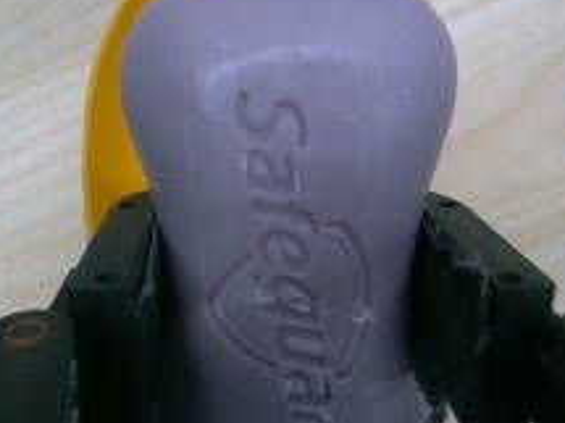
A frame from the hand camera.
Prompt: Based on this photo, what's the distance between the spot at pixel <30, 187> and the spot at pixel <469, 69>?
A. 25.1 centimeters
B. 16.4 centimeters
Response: B

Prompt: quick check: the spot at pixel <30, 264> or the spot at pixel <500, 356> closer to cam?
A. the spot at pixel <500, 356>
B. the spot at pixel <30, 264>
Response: A

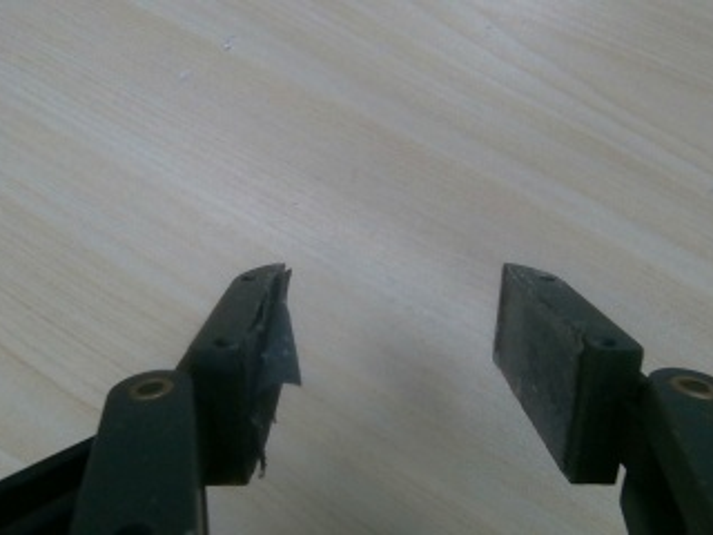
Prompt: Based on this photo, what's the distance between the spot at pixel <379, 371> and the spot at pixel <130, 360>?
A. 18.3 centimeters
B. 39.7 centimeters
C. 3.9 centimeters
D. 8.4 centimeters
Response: D

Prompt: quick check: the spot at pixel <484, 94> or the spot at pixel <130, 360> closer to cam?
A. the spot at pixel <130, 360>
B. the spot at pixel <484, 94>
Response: A

